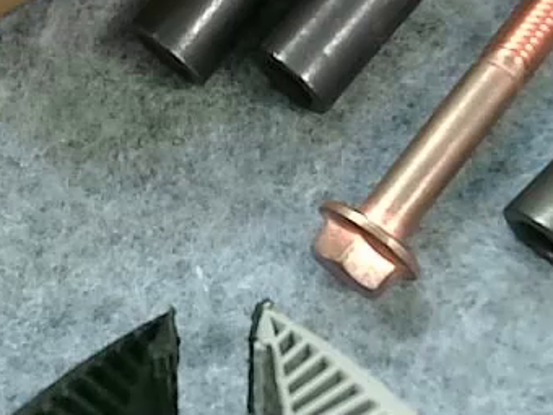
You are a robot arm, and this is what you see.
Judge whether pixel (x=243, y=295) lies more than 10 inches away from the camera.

No.

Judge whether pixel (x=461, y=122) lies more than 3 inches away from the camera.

Yes.

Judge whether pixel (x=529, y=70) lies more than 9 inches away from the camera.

No.

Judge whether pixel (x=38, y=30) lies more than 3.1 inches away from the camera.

Yes.

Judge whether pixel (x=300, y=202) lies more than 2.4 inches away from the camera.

Yes.

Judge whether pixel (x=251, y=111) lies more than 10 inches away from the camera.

No.

